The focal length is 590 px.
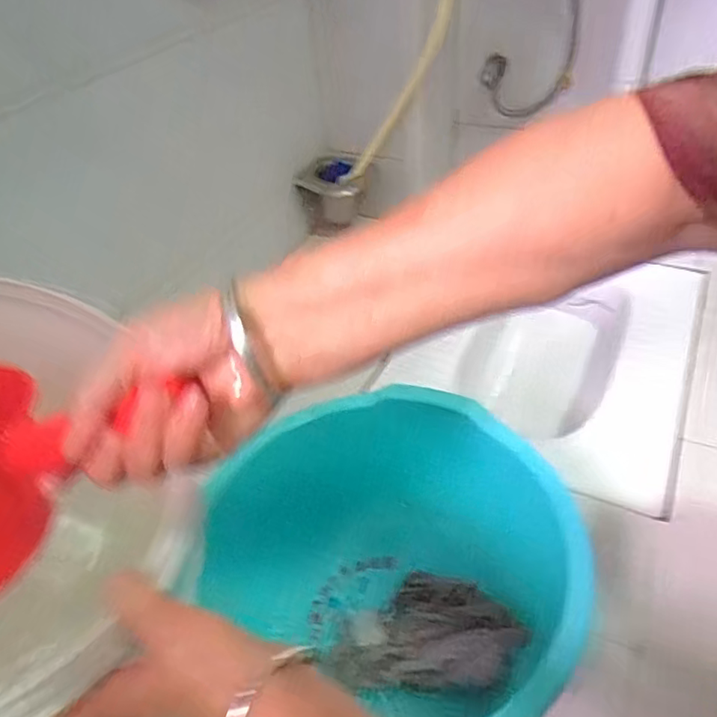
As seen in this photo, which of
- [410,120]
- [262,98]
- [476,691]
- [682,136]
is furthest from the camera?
[410,120]

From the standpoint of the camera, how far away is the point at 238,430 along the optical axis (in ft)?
0.916

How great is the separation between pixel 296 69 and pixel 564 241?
91.5 centimetres

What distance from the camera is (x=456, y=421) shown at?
60.2 centimetres

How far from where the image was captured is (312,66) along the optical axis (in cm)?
107.6

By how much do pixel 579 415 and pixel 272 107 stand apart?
0.767 metres

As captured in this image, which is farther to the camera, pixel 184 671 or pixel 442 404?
pixel 442 404

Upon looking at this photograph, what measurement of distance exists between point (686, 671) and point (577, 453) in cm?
26.7

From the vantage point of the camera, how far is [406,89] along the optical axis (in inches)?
43.86

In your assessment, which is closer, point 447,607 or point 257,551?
point 447,607

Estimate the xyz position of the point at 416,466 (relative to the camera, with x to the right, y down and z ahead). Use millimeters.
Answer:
(62, 116, 632)

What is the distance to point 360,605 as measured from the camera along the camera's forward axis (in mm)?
613

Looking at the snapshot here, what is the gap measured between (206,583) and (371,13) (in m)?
0.898

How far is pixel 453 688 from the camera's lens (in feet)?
1.730

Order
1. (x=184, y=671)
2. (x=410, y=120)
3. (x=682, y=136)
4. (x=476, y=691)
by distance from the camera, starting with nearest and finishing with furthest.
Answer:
1. (x=682, y=136)
2. (x=184, y=671)
3. (x=476, y=691)
4. (x=410, y=120)

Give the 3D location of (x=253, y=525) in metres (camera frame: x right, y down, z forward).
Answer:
(-0.112, 0.178, 0.628)

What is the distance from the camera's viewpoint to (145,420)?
0.255 metres

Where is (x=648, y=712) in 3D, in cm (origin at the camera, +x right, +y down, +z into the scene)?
(28.0, 34.2, 56.9)

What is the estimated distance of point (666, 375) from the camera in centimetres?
75.0

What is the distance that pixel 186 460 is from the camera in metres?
0.265

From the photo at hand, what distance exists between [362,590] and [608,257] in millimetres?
468

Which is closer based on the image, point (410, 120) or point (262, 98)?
point (262, 98)

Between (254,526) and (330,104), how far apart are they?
2.846ft
